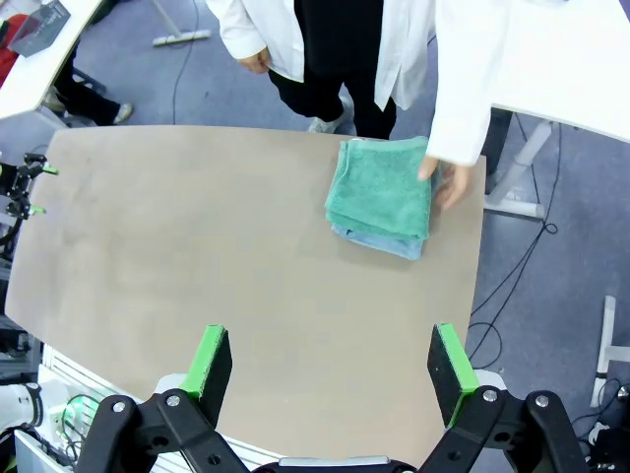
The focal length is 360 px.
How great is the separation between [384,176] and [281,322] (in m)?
0.302

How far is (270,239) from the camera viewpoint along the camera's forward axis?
64.3 cm

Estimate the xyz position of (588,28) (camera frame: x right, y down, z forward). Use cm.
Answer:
(72.2, -57.7, 61.4)

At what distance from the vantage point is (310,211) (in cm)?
64.0

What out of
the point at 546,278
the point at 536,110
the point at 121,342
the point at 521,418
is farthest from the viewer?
the point at 546,278

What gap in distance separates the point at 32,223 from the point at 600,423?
7.473 ft

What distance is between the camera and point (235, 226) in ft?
2.175

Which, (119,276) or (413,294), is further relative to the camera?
(119,276)

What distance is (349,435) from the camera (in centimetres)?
53.9

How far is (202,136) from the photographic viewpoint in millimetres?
730

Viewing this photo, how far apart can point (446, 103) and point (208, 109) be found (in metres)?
1.700

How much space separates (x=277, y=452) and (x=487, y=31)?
2.495 ft

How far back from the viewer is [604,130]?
21.91 inches

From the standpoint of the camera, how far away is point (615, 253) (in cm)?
125.2

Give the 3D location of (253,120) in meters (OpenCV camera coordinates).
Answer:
(-0.335, -0.650, 1.777)

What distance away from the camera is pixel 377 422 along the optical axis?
535 millimetres

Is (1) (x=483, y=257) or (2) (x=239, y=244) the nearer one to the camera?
(2) (x=239, y=244)

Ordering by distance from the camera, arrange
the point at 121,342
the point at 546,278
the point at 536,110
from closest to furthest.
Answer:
the point at 536,110 < the point at 121,342 < the point at 546,278

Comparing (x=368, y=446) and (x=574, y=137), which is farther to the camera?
(x=574, y=137)

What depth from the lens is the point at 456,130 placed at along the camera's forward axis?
0.488m

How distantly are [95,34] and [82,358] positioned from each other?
3159mm

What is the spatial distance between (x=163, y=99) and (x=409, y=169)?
1.956 metres

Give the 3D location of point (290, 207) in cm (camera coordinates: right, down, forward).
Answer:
(-4.8, -6.8, 64.9)
